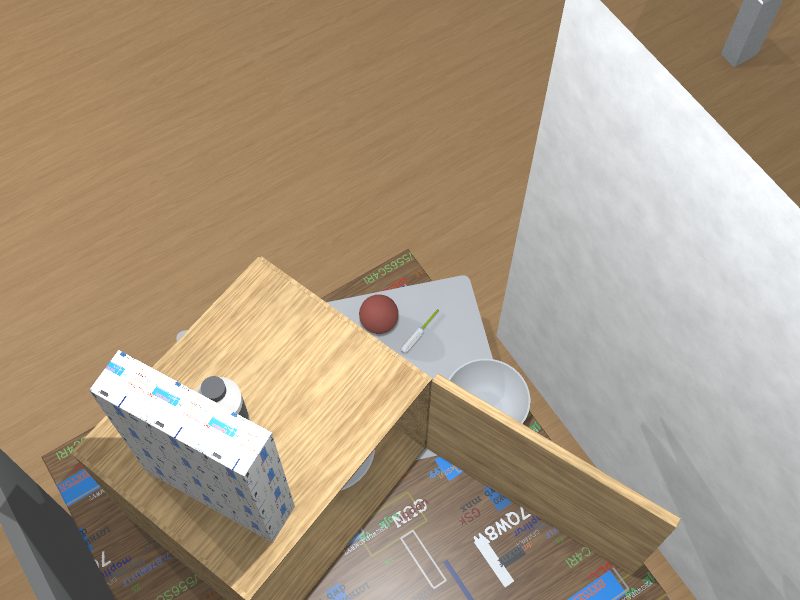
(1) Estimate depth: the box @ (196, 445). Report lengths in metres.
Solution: 1.09 m
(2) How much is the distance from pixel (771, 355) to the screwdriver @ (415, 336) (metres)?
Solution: 0.57 m
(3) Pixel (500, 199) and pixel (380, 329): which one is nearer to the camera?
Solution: pixel (380, 329)
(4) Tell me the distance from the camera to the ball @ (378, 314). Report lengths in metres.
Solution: 1.73 m
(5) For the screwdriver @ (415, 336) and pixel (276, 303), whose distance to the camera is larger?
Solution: the screwdriver @ (415, 336)
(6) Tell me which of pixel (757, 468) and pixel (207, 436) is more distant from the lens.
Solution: pixel (757, 468)
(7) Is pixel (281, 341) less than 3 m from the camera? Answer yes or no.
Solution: yes
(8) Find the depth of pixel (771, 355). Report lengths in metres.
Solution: 1.53 m
